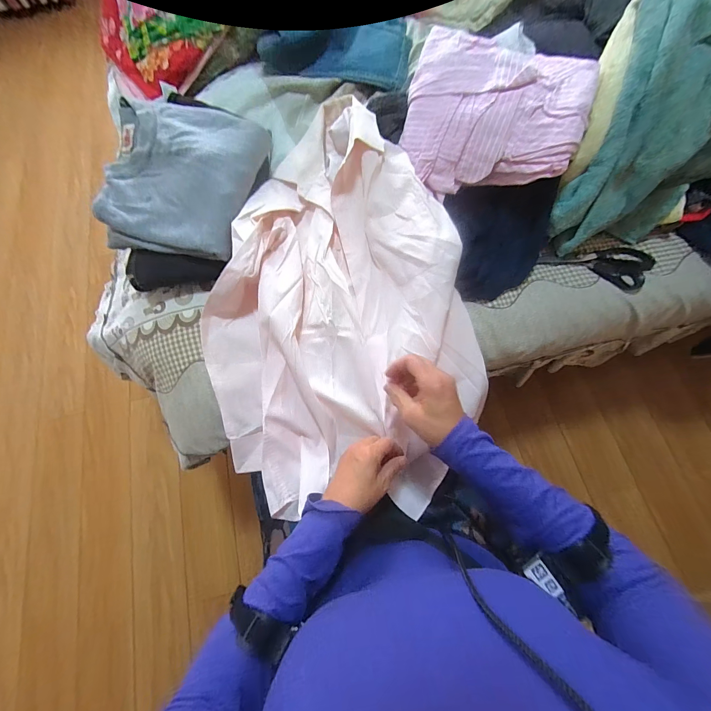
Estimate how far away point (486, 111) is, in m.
0.47
